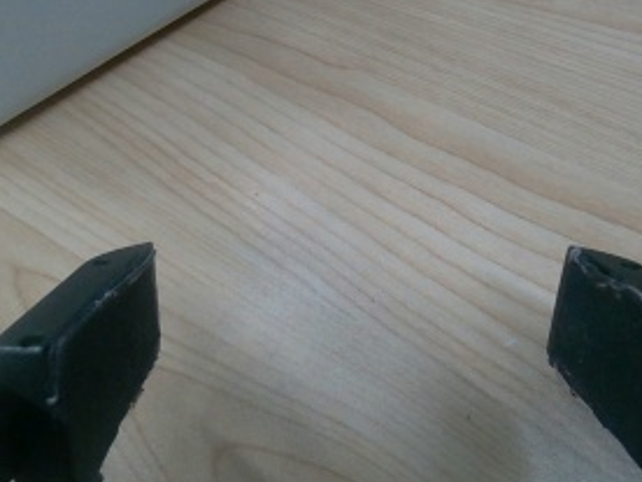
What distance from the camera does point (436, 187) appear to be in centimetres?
15.3

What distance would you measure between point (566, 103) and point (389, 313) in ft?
0.35

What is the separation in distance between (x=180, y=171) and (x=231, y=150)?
0.058 feet

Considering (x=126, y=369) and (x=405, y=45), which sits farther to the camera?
(x=405, y=45)

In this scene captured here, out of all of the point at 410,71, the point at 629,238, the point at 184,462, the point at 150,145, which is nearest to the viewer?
the point at 184,462

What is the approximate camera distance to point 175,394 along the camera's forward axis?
113 millimetres

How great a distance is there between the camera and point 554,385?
11.6 centimetres

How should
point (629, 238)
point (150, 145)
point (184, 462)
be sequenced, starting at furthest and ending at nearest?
point (150, 145), point (629, 238), point (184, 462)

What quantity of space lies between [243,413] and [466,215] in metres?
0.08

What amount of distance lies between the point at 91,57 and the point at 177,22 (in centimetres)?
4.7

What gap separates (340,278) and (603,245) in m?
0.07

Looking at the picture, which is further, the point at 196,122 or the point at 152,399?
the point at 196,122

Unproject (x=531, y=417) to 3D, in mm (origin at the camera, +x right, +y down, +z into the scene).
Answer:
(46, 39, 111)

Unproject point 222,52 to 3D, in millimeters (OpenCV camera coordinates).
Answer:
(-39, -73, 197)

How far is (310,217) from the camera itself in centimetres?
14.6

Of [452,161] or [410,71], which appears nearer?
[452,161]

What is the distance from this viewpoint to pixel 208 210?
0.15 meters

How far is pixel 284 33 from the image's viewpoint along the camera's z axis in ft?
0.67

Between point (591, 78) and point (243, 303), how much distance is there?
15.2 cm

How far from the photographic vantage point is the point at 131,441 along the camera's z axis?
107mm

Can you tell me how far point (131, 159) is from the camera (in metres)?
0.16

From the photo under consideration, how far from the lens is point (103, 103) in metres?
0.18

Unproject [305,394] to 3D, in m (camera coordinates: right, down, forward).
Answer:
(-0.004, 0.035, 0.114)
